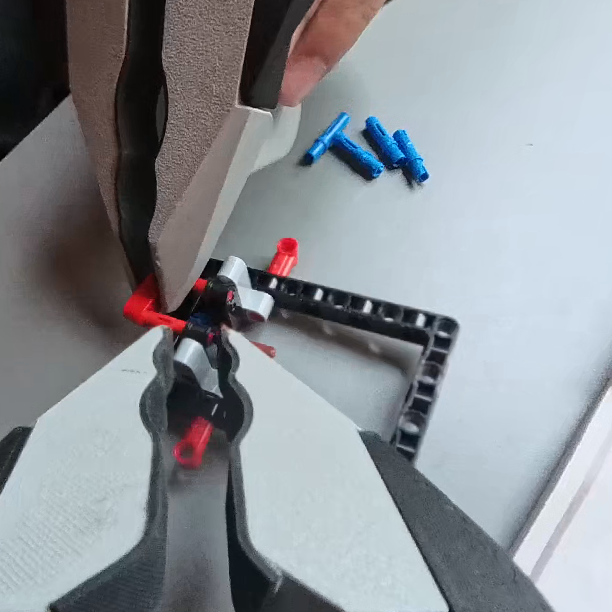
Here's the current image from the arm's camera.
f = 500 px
> What's the depth to the spot at [399, 222]? Tell me briefly.
Depth: 198mm.
> Could you check if the spot at [312, 197] is closer to the camera than 500mm?
yes
> What is the distance between the camera and the spot at [354, 281]? Answer in a sentence.
It's 186mm away.
> How far from the camera would you say the spot at [79, 42] is? Answer in a sentence.
The camera is 139mm from the spot at [79, 42].
> how far is the spot at [399, 222] from the spot at [79, 42] in real life
Tell me briefly.
119mm or so.
> Distance from the spot at [74, 454] to the spot at [312, 197]? Tell me briefly.
Close to 147mm.
> Tell me the distance from the viewpoint to the spot at [74, 454]. Tell me briefly.
Roughly 79mm from the viewpoint.
